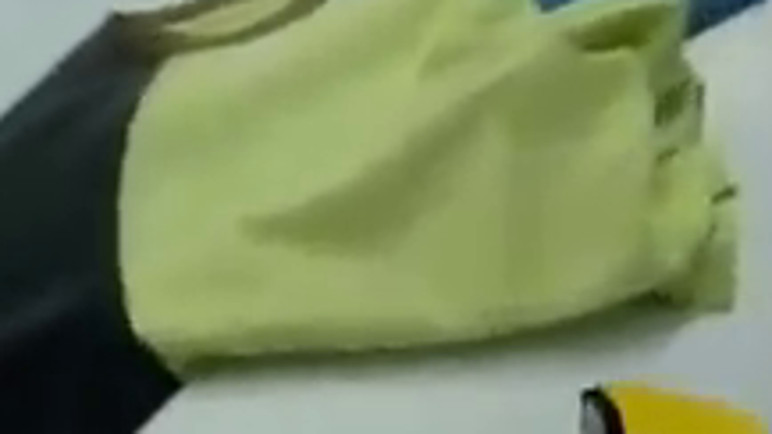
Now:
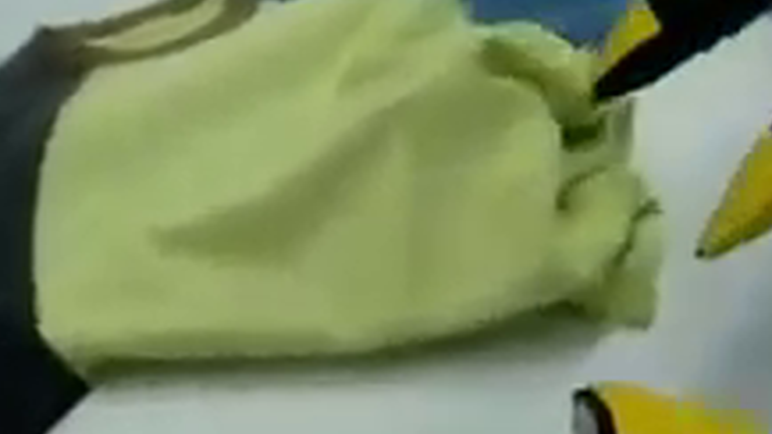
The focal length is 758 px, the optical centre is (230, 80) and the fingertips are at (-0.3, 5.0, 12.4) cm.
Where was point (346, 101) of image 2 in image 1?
[430, 85]
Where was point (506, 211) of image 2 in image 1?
[607, 192]
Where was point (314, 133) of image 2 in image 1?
[401, 117]
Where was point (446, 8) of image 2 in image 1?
out of view
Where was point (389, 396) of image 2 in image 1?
[489, 387]
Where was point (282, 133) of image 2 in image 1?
[368, 118]
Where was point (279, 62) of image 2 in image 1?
[357, 46]
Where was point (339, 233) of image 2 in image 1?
[435, 218]
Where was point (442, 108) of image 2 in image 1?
[536, 89]
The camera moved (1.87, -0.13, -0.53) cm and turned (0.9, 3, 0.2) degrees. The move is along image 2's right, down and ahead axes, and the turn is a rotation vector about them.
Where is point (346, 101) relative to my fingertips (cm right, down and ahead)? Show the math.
Same point in image 1: (430, 85)
Lens distortion: too large to triangulate
Depth by eye: about 31.3 cm
Right of the camera = (x - centre x) * depth / focal length = (346 - 230) * 31.3 / 758 = 4.8 cm
Down from the camera = (y - centre y) * depth / focal length = (101 - 80) * 31.3 / 758 = 0.9 cm
Offset = (right, down, depth) - fingertips = (4.8, 0.9, 31.3) - (-0.3, 5.0, 12.4) = (5.1, -4.1, 18.9) cm
Between the fingers? no
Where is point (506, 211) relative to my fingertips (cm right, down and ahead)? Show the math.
Same point in image 1: (607, 192)
Lens distortion: too large to triangulate
Depth by eye: about 26.4 cm
Right of the camera: about 10.2 cm
Down from the camera: about 4.8 cm
Offset = (right, down, depth) - fingertips = (10.2, 4.8, 26.4) - (-0.3, 5.0, 12.4) = (10.5, -0.2, 14.0) cm
Between the fingers? no
